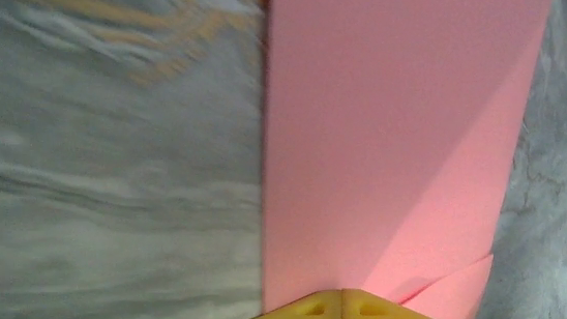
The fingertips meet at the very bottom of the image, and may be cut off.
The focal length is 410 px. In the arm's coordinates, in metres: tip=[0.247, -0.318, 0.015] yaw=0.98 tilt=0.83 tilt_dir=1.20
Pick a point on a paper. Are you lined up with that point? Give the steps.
Paper: at (407, 27)
Spot straight below the gripper: (332, 309)
Error right in the image ≈ 0.022 m
Error up in the image ≈ 0.063 m
Image right, in the arm's axes = (cos(yaw), sin(yaw)) = (cos(0.98), sin(0.98)) = (0.557, 0.830)
Image up, in the arm's axes = (-sin(yaw), cos(yaw)) = (-0.830, 0.557)
Move = error right × image right + error up × image up = 0.022 × (0.557, 0.830) + 0.063 × (-0.830, 0.557) = (-0.040, 0.053) m
Goal = tip + move = (0.247, -0.318) + (-0.040, 0.053) = (0.207, -0.265) m
Length of the move = √((-0.040)² + 0.053²) = 0.066 m
Lined up (within 0.02 m)? 0.066 ≥ 0.02, so no
